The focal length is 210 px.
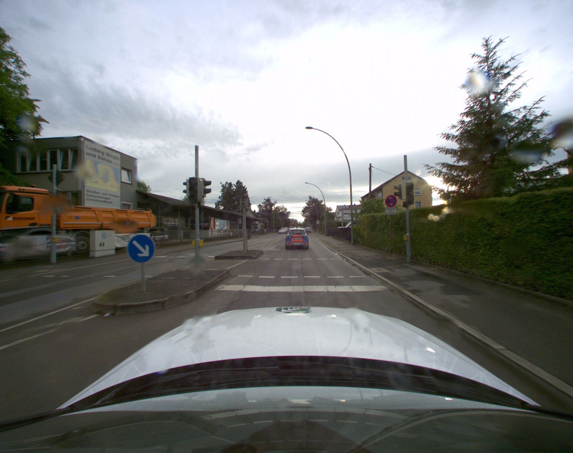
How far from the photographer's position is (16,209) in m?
9.20

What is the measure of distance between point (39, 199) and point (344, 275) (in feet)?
46.9

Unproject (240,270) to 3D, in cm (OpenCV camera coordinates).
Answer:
(-180, 162, 775)

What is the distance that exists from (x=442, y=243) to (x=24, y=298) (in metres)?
11.2

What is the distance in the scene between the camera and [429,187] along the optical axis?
407 inches

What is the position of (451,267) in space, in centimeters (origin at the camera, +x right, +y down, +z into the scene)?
(490, 128, 653)

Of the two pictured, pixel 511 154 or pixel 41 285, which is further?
pixel 511 154

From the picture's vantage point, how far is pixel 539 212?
4052 mm

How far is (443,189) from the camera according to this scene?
32.9ft

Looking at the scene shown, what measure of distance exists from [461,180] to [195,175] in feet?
36.4

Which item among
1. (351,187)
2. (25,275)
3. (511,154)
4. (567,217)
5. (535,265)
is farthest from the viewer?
(351,187)

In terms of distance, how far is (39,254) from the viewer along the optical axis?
901cm

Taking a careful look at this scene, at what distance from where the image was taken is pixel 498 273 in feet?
16.4

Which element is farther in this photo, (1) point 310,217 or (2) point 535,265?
(1) point 310,217

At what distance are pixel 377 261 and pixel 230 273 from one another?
19.6 ft

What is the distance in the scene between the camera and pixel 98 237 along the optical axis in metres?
11.3

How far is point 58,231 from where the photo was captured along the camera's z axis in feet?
37.0

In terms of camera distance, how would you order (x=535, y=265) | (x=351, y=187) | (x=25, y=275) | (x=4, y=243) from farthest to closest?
(x=351, y=187) > (x=4, y=243) > (x=25, y=275) > (x=535, y=265)

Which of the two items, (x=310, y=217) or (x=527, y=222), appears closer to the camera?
(x=527, y=222)

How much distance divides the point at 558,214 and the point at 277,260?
8663 millimetres

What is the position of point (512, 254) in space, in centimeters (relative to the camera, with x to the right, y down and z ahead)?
(483, 63, 468)

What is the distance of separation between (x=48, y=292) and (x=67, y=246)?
645cm

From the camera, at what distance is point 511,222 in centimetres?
462
